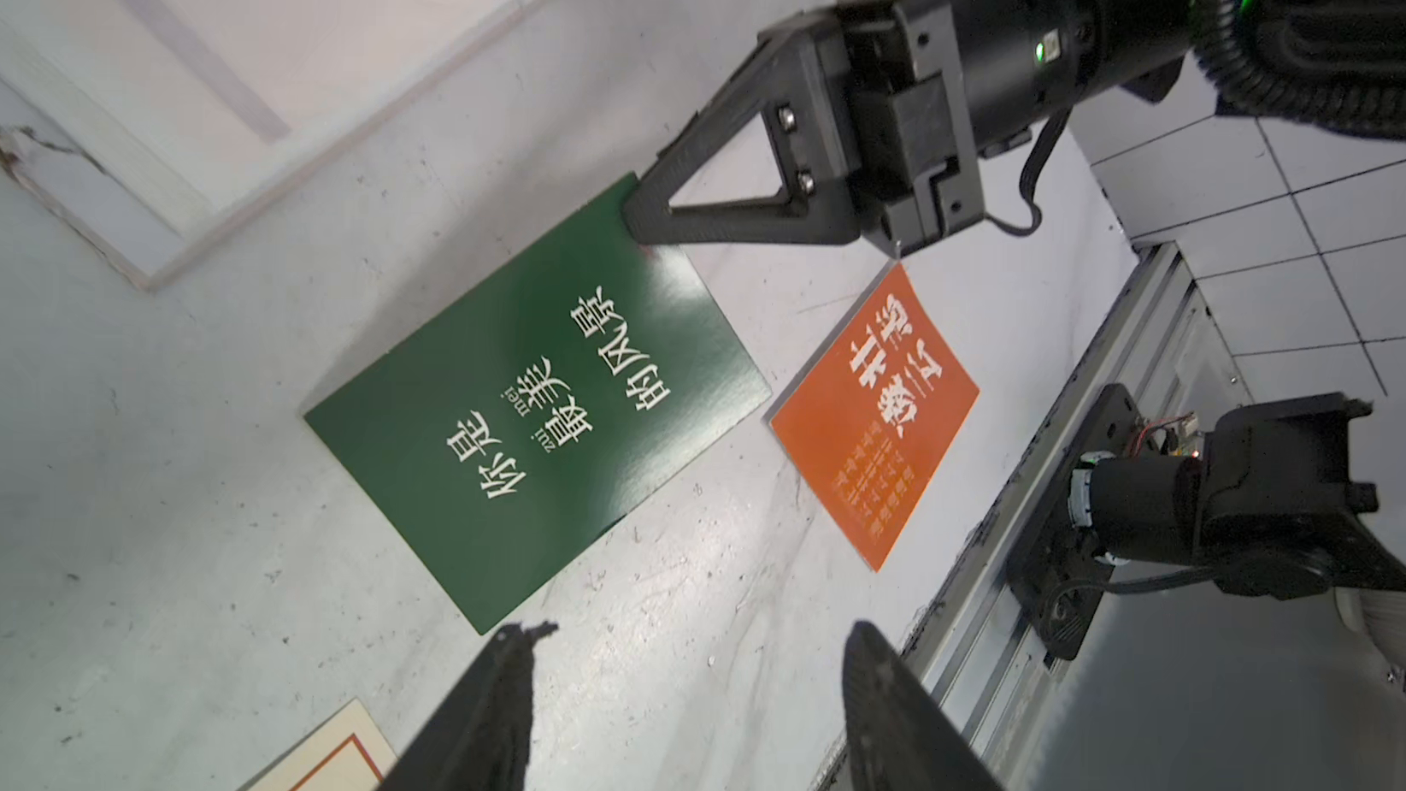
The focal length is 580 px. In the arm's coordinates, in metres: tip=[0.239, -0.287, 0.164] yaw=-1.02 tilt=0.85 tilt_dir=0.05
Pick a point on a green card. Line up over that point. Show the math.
Green card: at (514, 428)
Going straight down, the gripper lands at: (492, 554)
Offset right in the picture ≈ 0.001 m
Offset up in the picture ≈ 0.042 m
Picture right, in the arm's axes = (cos(yaw), sin(yaw)) = (cos(-1.02), sin(-1.02)) = (0.523, -0.852)
Picture up, in the arm's axes = (-sin(yaw), cos(yaw)) = (0.852, 0.523)
Move = offset right * picture right + offset up * picture up = 0.001 * (0.523, -0.852) + 0.042 * (0.852, 0.523) = (0.036, 0.021) m
Goal = tip + move = (0.239, -0.287) + (0.036, 0.021) = (0.275, -0.266) m
Length of the move = sqrt(0.036^2 + 0.021^2) = 0.042 m
Already lined up (within 0.02 m)? 0.042 >= 0.02, so no
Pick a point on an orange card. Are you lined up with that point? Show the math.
Orange card: at (867, 421)
Going straight down, the gripper lands at: (492, 554)
Offset right in the picture ≈ 0.203 m
Offset up in the picture ≈ 0.053 m
Picture right, in the arm's axes = (cos(yaw), sin(yaw)) = (cos(-1.02), sin(-1.02)) = (0.523, -0.852)
Picture up, in the arm's axes = (-sin(yaw), cos(yaw)) = (0.852, 0.523)
Move = offset right * picture right + offset up * picture up = 0.203 * (0.523, -0.852) + 0.053 * (0.852, 0.523) = (0.151, -0.145) m
Goal = tip + move = (0.239, -0.287) + (0.151, -0.145) = (0.390, -0.432) m
Length of the move = sqrt(0.151^2 + (-0.145)^2) = 0.209 m
Lined up (within 0.02 m)? 0.209 >= 0.02, so no
